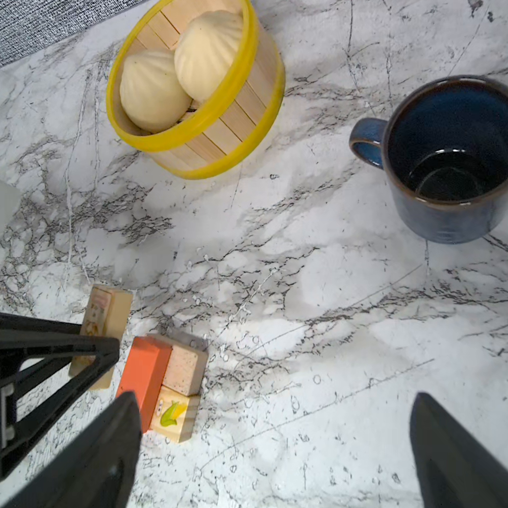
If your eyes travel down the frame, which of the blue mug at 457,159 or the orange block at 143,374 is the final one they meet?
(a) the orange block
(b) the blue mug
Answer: a
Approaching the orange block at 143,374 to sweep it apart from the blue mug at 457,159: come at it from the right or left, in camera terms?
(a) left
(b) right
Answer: b
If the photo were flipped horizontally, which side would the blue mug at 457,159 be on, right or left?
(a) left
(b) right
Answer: a
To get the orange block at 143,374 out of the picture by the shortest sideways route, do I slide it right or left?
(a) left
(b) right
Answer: a
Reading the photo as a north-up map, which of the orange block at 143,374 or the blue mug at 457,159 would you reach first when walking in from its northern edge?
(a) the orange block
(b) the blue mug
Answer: b
